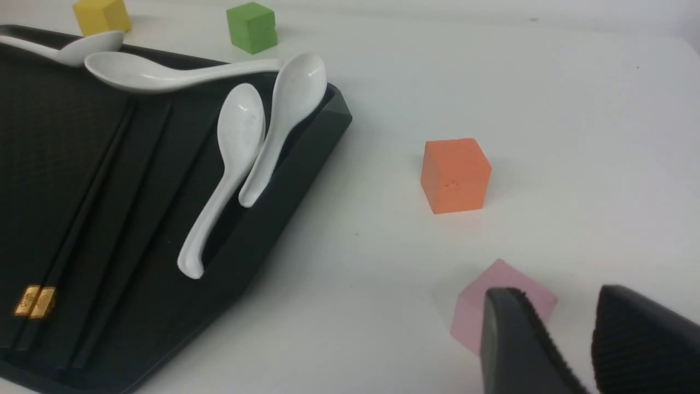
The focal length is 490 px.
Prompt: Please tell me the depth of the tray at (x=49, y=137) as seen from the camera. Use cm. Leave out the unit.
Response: 40.2

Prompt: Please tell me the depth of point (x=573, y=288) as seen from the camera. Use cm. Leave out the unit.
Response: 28.9

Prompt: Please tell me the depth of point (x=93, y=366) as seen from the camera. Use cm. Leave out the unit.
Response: 25.7

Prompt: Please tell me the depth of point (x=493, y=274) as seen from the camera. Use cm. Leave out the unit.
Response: 25.9

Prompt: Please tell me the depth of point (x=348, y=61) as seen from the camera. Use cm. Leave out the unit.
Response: 52.2

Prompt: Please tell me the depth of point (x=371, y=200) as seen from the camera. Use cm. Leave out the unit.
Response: 35.5

